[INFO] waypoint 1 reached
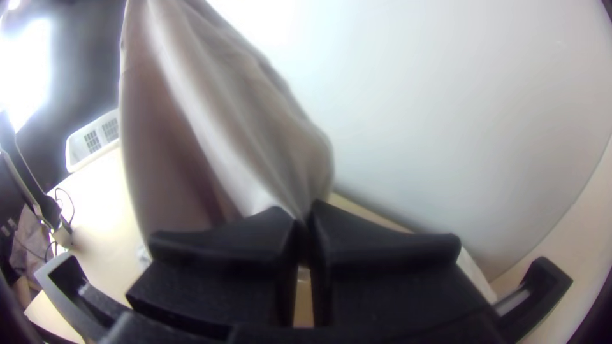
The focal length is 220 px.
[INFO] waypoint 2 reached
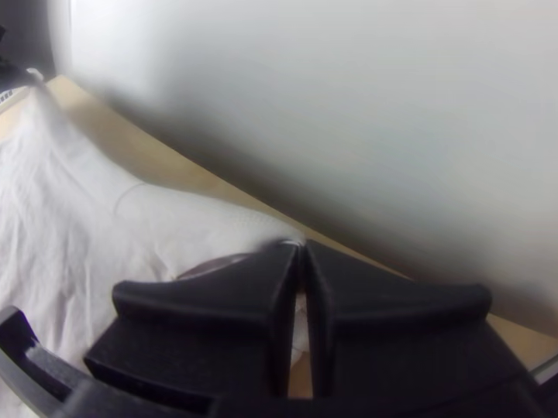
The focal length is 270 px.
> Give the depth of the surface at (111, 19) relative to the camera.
Approximately 395 mm.
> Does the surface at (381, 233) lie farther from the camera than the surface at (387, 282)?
Yes.
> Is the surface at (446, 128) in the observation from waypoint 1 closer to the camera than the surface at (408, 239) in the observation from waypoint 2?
No.
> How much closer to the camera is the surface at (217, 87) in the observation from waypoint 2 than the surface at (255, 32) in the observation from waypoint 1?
266 mm.
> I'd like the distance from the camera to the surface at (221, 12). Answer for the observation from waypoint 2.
Approximately 266 mm.
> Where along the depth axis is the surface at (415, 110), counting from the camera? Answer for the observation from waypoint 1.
Approximately 480 mm.
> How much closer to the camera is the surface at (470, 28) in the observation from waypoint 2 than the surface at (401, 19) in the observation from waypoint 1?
252 mm.
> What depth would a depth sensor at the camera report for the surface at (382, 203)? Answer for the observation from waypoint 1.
Approximately 651 mm.
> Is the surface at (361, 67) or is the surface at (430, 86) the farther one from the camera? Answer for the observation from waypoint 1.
The surface at (361, 67).
